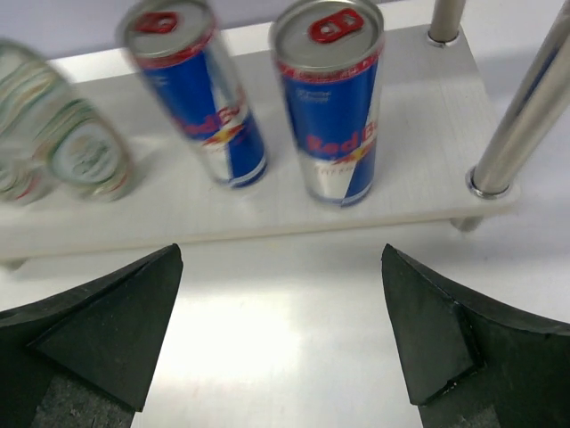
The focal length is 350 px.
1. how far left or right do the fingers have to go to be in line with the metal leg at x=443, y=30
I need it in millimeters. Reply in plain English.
The lateral move that lines the hand up with the metal leg at x=443, y=30 is 138 millimeters to the right.
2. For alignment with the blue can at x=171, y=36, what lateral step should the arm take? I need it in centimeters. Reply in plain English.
The off-center distance of the blue can at x=171, y=36 from the gripper centerline is 5.6 centimeters to the left.
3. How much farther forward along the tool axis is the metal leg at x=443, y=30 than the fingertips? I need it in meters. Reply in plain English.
The metal leg at x=443, y=30 lies ahead of the gripper tips, along the gripper axis, by 0.241 meters.
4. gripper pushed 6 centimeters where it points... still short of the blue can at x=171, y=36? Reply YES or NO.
YES
